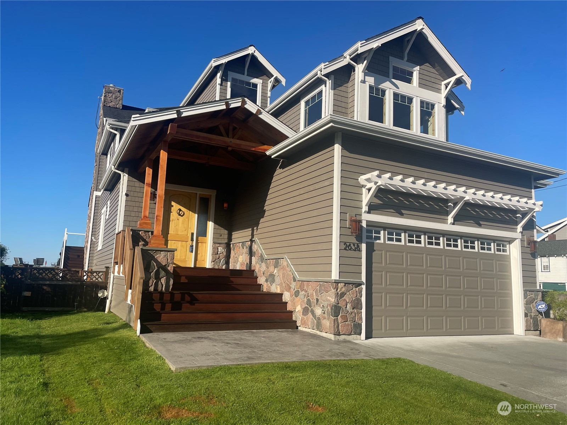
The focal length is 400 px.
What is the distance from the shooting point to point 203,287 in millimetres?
8586

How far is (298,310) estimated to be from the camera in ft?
26.7

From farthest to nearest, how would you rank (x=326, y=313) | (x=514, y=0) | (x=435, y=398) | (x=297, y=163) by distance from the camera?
(x=514, y=0) > (x=297, y=163) > (x=326, y=313) > (x=435, y=398)

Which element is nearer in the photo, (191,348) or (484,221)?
(191,348)

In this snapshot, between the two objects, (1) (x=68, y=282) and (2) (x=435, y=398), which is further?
(1) (x=68, y=282)

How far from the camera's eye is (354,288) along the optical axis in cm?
746

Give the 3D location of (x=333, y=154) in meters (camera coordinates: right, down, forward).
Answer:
(0.97, -1.11, 7.69)

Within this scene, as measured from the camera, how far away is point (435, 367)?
544cm

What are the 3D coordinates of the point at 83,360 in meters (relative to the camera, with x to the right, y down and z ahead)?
(-2.48, 1.83, 4.97)

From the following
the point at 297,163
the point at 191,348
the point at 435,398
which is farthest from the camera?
the point at 297,163

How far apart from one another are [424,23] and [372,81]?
2250mm

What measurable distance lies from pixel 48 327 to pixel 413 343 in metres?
6.93

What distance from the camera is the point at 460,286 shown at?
29.1ft

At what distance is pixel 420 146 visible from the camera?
27.6 ft

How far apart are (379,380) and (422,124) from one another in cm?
806

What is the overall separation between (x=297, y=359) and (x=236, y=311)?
2.76 m

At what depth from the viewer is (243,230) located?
11.1 metres

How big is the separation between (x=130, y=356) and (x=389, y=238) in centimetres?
528

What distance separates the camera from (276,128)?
30.0 ft

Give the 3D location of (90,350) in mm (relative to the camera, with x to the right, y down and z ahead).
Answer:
(-2628, 1888, 5477)

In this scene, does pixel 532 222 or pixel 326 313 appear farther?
pixel 532 222

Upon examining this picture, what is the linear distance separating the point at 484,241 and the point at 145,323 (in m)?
7.63

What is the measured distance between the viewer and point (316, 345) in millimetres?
6430
